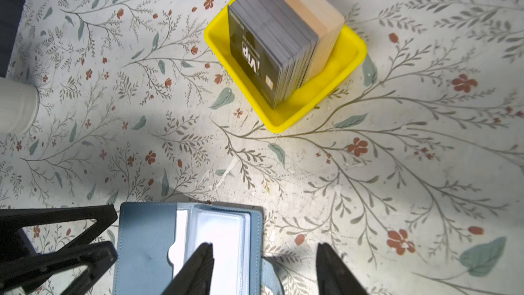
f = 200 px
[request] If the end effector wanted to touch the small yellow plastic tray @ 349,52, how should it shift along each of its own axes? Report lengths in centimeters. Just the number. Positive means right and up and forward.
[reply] 6.5, 7.3, 11.4
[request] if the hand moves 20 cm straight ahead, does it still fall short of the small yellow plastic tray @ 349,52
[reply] no
